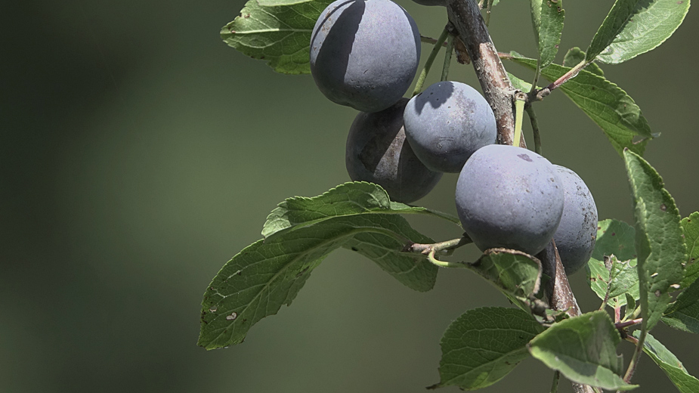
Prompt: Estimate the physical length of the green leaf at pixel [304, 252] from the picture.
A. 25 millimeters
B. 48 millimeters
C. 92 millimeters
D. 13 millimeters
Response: B

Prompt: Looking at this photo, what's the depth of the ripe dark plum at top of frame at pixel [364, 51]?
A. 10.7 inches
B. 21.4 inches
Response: A

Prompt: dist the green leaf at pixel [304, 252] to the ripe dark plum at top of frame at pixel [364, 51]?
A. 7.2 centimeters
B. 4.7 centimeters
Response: B

